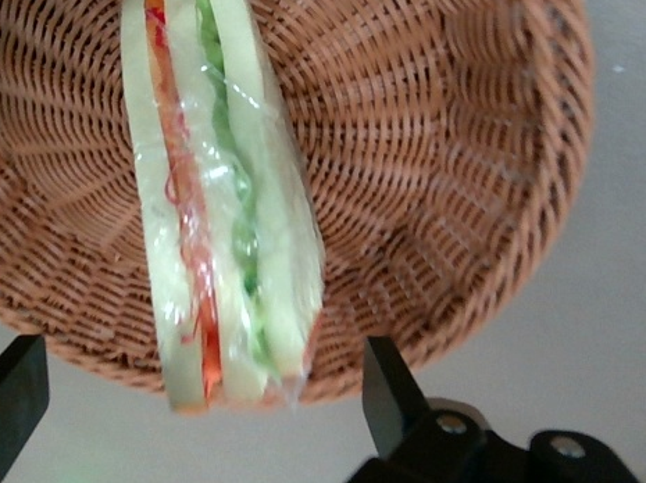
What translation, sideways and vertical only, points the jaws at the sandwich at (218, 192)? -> right 0.2 cm and up 4.4 cm
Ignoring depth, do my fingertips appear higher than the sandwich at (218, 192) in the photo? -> no
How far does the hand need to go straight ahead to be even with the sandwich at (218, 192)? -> about 1.7 cm
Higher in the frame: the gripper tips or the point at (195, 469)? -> the gripper tips
